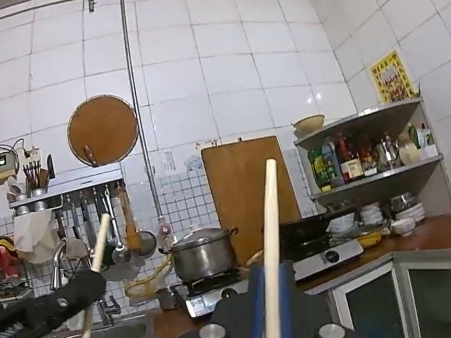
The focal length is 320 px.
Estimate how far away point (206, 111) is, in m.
1.651
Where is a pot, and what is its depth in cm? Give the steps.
Pixel: (205, 252)
Edges: (195, 230), (210, 276)
Apparent span = sqrt((210 - 195)^2 + (276 - 230)^2) = 48 px
Physical span: about 17.7 cm
Distance = focal length * physical span / apparent span = 320 * 17.7 / 48 = 118.0 cm
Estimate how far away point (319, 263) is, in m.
1.153
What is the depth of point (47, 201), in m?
1.193
